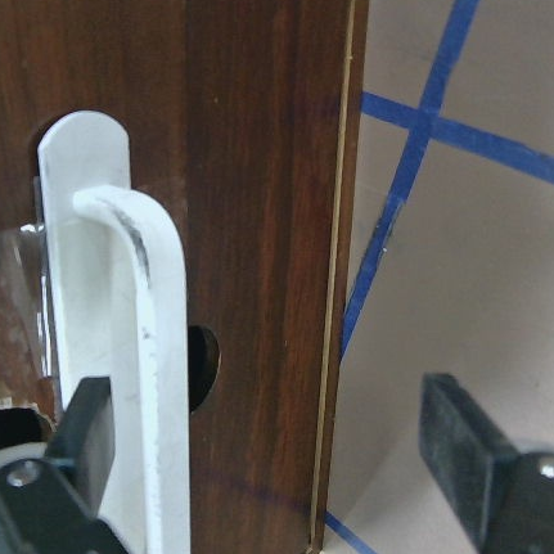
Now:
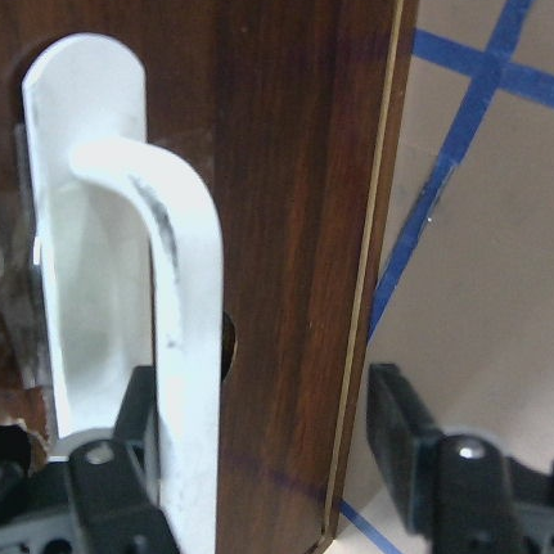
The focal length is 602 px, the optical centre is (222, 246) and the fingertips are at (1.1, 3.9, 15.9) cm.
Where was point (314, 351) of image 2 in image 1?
[291, 367]
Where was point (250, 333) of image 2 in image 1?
[231, 349]
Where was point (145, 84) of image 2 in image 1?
[129, 145]
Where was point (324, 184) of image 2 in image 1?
[291, 221]
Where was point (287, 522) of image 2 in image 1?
[273, 531]
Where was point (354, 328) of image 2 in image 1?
[326, 347]
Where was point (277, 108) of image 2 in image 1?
[246, 160]
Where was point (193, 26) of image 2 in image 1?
[167, 100]
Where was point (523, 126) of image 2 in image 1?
[453, 168]
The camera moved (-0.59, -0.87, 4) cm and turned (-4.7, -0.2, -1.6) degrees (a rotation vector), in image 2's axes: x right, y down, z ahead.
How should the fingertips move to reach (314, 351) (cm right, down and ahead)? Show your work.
In image 1: (291, 367)
Lens distortion: small
With the camera's turn undone = (291, 367) rotated by (4.7, 0.2, 1.6) degrees = (290, 318)
Parallax in y = 318 − 351 = -33 px
Pixels from centre = 318 − 246 = 72 px
Depth = (focal length × move down − pixels from centre × move ahead) ÷ parallax = (602 × (-0.87) − 72 × 4) ÷ (-33) = (-523.74 − 288) ÷ (-33) = -811.74 ÷ (-33) = 24.6 cm
Right of the camera = (x − centre x) × depth ÷ focal length = (314 − 222) × 24.6 ÷ 602 = 3.8 cm
Down from the camera = (y − centre y) × depth ÷ focal length = (351 − 246) × 24.6 ÷ 602 = 4.3 cm
Offset = (right, down, depth) − fingertips = (3.8, 4.3, 24.6) − (1.1, 3.9, 15.9) = (2.7, 0.4, 8.7) cm
Between the fingers? no
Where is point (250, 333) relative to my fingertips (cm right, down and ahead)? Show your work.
In image 1: (231, 349)
Lens distortion: small
With the camera's turn undone = (231, 349) rotated by (4.7, 0.2, 1.6) degrees = (231, 299)
Parallax in y = 299 − 333 = -34 px
Pixels from centre = 299 − 246 = 53 px
Depth = (focal length × move down − pixels from centre × move ahead) ÷ parallax = (602 × (-0.87) − 53 × 4) ÷ (-34) = (-523.74 − 212) ÷ (-34) = -735.74 ÷ (-34) = 21.6 cm
Right of the camera = (x − centre x) × depth ÷ focal length = (250 − 222) × 21.6 ÷ 602 = 1.0 cm
Down from the camera = (y − centre y) × depth ÷ focal length = (333 − 246) × 21.6 ÷ 602 = 3.1 cm
Offset = (right, down, depth) − fingertips = (1.0, 3.1, 21.6) − (1.1, 3.9, 15.9) = (-0.1, -0.8, 5.7) cm
Between the fingers? no
